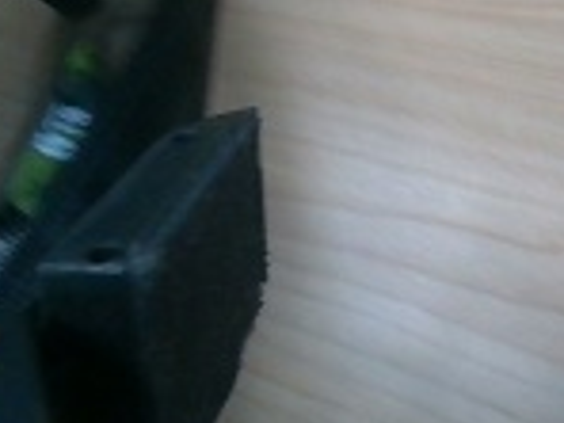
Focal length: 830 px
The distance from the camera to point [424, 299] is 20.1 centimetres.
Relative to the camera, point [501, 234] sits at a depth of 20.5 centimetres.
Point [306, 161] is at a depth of 23.2 centimetres.
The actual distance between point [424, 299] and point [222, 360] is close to 11.9 centimetres.
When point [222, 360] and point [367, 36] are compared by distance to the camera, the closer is point [222, 360].
